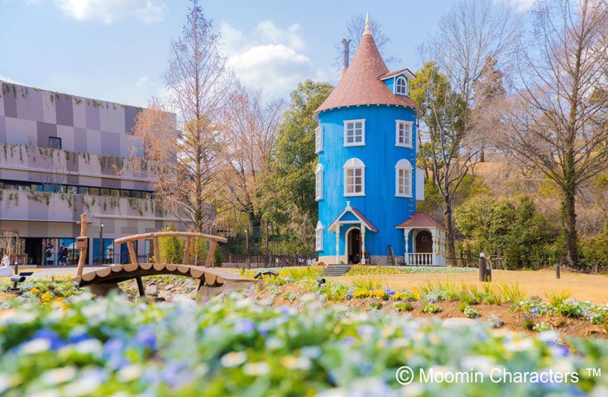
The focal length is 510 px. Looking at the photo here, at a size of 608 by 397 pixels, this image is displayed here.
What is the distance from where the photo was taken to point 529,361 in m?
2.41

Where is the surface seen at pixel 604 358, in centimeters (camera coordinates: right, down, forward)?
(163, 87, 275)

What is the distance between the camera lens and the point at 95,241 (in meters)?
35.2

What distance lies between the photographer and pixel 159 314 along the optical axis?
3.29 m

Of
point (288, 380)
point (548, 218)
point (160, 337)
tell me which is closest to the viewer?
point (288, 380)

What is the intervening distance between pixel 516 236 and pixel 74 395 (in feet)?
88.0

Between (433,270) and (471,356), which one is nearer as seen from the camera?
(471,356)

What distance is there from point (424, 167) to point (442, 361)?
34.5 metres

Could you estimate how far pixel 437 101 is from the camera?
32250 mm

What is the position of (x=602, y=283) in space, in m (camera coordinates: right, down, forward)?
(9.56, 2.71, 16.17)

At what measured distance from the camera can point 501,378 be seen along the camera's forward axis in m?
2.50

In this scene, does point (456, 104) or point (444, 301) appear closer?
point (444, 301)

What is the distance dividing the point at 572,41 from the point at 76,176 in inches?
1209

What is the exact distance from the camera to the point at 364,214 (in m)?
26.1

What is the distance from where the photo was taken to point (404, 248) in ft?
86.7

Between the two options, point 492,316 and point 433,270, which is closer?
point 492,316

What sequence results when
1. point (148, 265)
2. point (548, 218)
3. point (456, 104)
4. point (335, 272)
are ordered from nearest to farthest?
point (148, 265) → point (335, 272) → point (548, 218) → point (456, 104)

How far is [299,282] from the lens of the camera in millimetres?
12789

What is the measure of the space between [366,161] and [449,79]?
8.52m

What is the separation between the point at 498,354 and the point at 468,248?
2690 cm

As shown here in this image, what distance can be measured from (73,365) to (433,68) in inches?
1213

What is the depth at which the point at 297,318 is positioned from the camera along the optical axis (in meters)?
3.21

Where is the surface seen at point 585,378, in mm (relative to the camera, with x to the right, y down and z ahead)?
(1535, 982, 2756)
